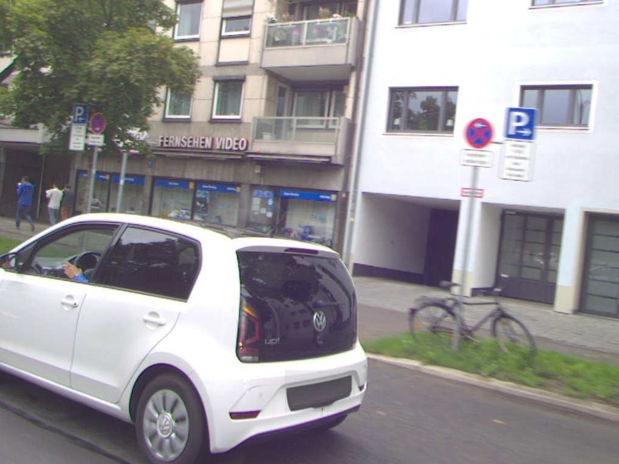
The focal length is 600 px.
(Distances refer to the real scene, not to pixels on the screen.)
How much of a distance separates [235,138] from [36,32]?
8535 mm

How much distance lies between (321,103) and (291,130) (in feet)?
4.74

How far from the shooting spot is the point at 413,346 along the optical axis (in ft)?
26.7

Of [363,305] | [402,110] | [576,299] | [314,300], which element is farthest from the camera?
[402,110]

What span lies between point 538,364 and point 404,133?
9.89 metres

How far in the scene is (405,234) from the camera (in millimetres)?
19438

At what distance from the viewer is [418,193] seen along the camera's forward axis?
15939 millimetres

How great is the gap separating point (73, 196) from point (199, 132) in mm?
5523

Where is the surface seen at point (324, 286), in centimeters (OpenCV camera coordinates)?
(9, 30, 352)

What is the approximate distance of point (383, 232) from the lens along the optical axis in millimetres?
18221

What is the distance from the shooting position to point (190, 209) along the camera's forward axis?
71.2 feet

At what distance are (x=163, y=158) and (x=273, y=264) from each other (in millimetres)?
19429

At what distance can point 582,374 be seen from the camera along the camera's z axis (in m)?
7.11

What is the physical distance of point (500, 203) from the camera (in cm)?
1554

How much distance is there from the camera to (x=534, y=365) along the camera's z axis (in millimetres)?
7439

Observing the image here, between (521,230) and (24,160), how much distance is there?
74.0 ft

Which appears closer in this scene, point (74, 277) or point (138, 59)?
point (74, 277)

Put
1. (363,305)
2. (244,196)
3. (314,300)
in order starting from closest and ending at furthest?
(314,300), (363,305), (244,196)

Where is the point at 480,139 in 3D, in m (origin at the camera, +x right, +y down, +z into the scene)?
(2.31, -1.19, 7.90)

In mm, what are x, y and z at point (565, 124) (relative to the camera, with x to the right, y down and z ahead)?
(6185, -2512, 13952)

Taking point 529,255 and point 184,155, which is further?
point 184,155

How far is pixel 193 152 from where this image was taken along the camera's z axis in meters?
20.8

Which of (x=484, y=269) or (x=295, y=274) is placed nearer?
(x=295, y=274)
